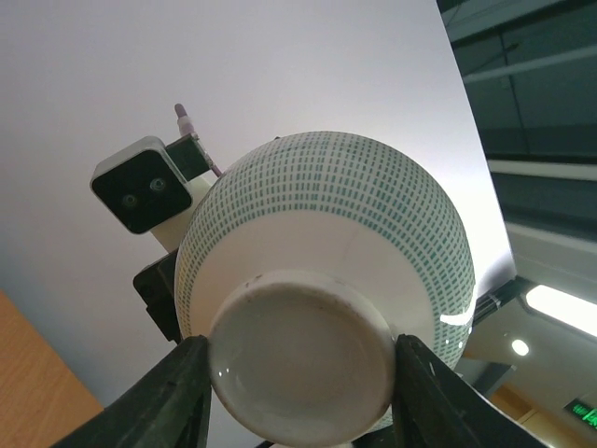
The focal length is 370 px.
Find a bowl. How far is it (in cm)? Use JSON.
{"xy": [324, 249], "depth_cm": 9.8}
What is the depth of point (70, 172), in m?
0.592
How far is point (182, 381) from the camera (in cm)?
7.4
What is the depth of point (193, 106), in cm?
63.5
